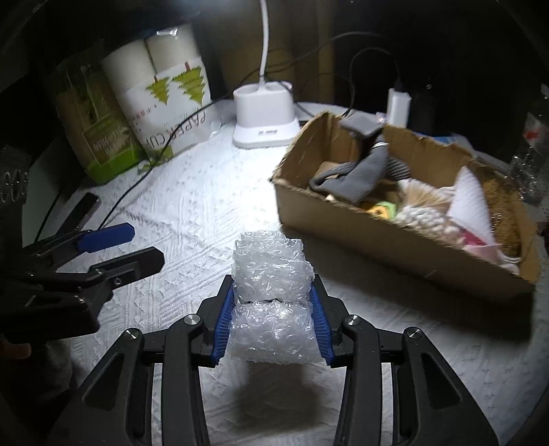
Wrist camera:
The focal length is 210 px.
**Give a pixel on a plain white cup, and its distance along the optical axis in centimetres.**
Not visible

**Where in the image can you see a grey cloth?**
(360,172)

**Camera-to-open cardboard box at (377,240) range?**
13.7 cm

